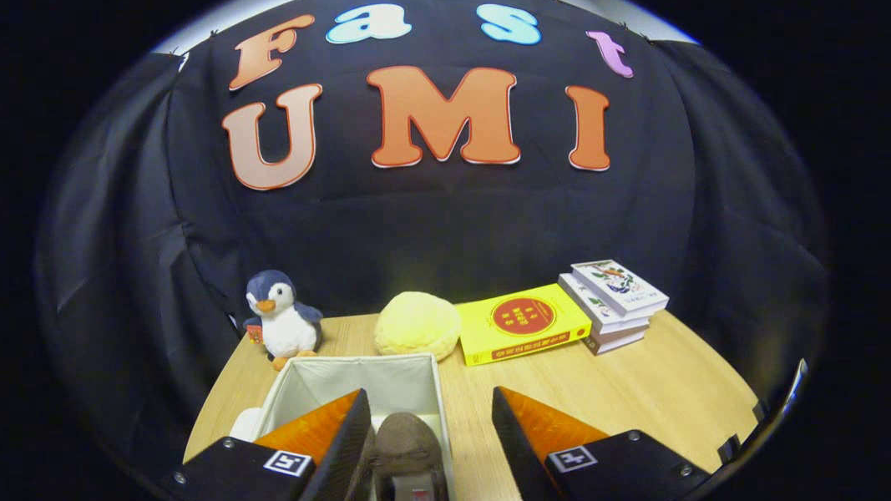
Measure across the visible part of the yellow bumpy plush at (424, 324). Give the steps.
True size ≈ 14.7 cm
Opposite edges: (378, 321), (460, 328)
Size in the image = √((460 - 378)² + (328 - 321)²) = 82 px
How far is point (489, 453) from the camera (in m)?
0.303
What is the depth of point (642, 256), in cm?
75.5
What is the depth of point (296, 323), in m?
0.499
